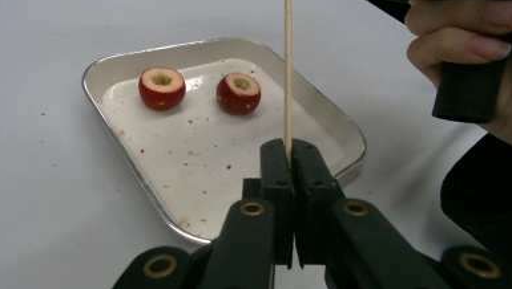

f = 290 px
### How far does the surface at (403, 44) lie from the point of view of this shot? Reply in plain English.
The camera is separated from the surface at (403, 44) by 396 millimeters.

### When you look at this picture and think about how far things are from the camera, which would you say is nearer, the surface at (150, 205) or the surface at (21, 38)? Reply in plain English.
Looking at the surface at (150, 205) and the surface at (21, 38), the camera sits closer to the surface at (150, 205).

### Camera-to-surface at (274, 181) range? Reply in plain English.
In this image, the depth of the surface at (274, 181) is roughly 79 millimeters.

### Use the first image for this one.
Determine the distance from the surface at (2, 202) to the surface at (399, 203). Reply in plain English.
The direct distance between the surface at (2, 202) and the surface at (399, 203) works out to 226 millimeters.

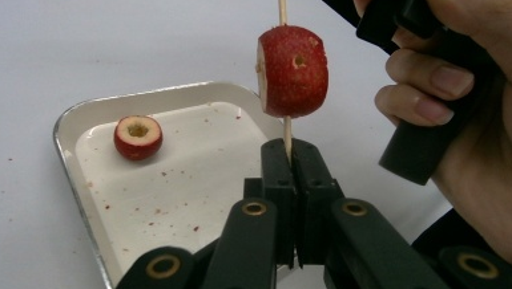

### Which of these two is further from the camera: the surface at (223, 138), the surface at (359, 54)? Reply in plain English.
Of the surface at (223, 138) and the surface at (359, 54), the one farther from the camera is the surface at (359, 54).

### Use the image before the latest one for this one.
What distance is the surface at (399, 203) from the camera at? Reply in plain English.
From the lens, the surface at (399, 203) is about 197 millimeters away.

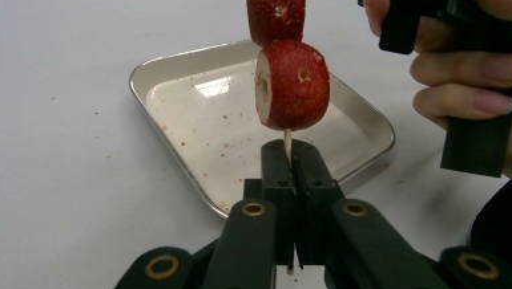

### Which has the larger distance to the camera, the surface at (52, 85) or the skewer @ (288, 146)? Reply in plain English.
Given the surface at (52, 85) and the skewer @ (288, 146), the farther one from the lens is the surface at (52, 85).

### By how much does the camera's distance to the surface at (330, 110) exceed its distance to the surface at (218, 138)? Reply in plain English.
Relative to the camera, the surface at (330, 110) is deeper than the surface at (218, 138) by 43 millimeters.

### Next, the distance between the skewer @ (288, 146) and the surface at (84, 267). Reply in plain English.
As the crow flies, the skewer @ (288, 146) to the surface at (84, 267) is 109 millimeters.

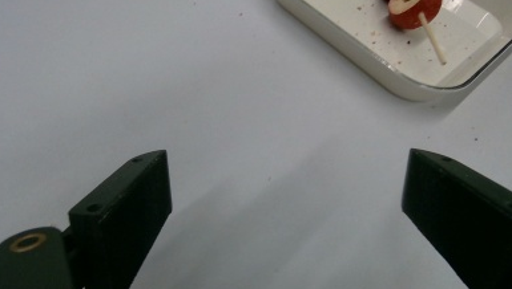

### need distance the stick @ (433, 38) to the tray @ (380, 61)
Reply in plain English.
The distance separating the stick @ (433, 38) and the tray @ (380, 61) is roughly 64 millimeters.

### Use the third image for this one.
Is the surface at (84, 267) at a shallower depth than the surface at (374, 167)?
yes

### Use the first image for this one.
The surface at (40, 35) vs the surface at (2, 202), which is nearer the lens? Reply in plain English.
Comparing the surface at (40, 35) and the surface at (2, 202), the smaller distance from the camera belongs to the surface at (2, 202).

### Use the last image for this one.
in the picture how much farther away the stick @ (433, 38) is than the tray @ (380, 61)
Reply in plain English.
How much farther the stick @ (433, 38) is than the tray @ (380, 61) from the camera: 33 millimeters.

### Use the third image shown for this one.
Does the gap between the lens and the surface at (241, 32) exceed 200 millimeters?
yes

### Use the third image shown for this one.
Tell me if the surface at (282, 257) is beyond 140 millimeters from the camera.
no

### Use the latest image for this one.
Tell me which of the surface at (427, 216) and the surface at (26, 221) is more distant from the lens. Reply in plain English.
Of the surface at (427, 216) and the surface at (26, 221), the one sitting further away is the surface at (26, 221).

